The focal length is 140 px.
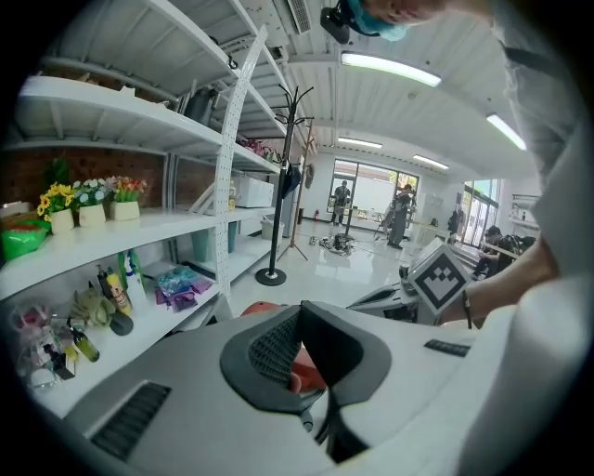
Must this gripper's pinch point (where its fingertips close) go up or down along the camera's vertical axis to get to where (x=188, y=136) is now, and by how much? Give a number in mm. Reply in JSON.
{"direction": "up", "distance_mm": 545}

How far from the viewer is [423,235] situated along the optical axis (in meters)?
4.20

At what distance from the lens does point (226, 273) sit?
85.5 cm

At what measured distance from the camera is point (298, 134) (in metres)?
3.22

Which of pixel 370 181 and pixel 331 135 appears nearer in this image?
pixel 331 135

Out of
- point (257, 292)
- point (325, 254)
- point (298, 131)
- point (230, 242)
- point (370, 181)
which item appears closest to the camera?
point (257, 292)

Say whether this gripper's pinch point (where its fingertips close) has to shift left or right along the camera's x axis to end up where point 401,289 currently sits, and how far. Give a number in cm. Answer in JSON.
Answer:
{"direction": "right", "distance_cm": 15.8}

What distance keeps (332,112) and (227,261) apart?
3.62m

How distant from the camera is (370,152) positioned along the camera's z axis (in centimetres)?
414.6

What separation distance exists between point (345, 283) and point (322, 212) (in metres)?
3.77

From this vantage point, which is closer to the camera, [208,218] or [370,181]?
[208,218]

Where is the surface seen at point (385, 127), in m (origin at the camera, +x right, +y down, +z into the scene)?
(2.081, -2.651, 2.535)

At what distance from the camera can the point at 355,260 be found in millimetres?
2002

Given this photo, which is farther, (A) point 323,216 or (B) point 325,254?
(A) point 323,216

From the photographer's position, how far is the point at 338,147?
14.142ft

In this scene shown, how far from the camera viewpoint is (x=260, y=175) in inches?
83.09

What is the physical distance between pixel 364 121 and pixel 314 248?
3.19 metres

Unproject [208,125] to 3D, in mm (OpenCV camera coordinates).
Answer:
(-434, -538, 489)

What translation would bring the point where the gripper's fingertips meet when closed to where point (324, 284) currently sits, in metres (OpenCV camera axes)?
(0.239, 0.402, 1.213)

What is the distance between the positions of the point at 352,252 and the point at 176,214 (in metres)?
2.39

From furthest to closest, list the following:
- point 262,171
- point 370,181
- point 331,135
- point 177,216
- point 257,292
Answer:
1. point 370,181
2. point 331,135
3. point 262,171
4. point 257,292
5. point 177,216

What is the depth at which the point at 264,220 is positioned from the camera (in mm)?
1762

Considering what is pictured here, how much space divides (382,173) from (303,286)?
5.04 meters

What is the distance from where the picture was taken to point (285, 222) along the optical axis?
8.095 feet

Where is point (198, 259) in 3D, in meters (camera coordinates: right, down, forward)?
(-0.803, 0.176, 0.963)

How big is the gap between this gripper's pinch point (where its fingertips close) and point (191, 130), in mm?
709

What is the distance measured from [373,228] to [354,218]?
840 mm
